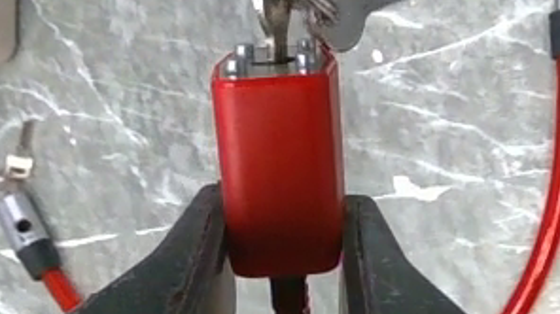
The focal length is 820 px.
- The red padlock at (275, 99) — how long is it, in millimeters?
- Around 31 millimeters, longest side.
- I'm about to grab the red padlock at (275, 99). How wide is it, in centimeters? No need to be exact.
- Around 2 centimeters across.
